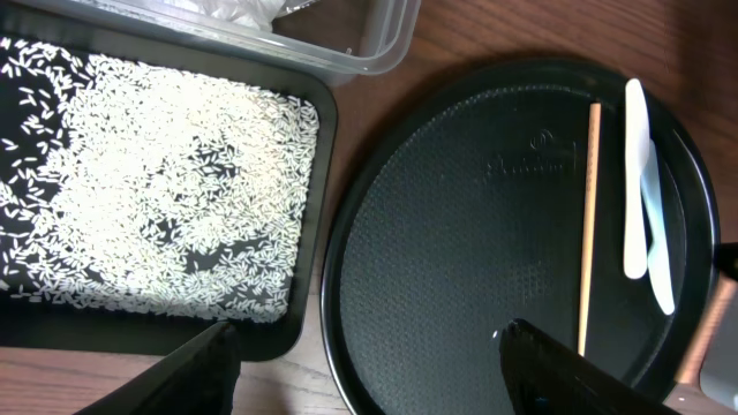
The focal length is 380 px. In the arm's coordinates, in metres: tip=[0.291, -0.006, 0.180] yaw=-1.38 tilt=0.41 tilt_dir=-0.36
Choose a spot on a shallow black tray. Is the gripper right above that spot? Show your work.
Shallow black tray: at (42, 324)
Where the gripper would land: (315, 226)
Offset right in the picture ≈ -0.174 m
Offset up in the picture ≈ -0.058 m
Picture right, in the arm's axes = (cos(yaw), sin(yaw)) = (cos(-1.38), sin(-1.38)) = (0.190, -0.982)
Picture up, in the arm's axes = (-sin(yaw), cos(yaw)) = (0.982, 0.190)
Move = offset right · picture right + offset up · picture up = -0.174 · (0.190, -0.982) + (-0.058) · (0.982, 0.190) = (-0.090, 0.160) m
Goal = tip + move = (0.291, -0.006) + (-0.090, 0.160) = (0.201, 0.154) m
Distance to move = √((-0.090)² + 0.160²) = 0.184 m
Lined up (within 0.02 m)? 0.184 ≥ 0.02, so no
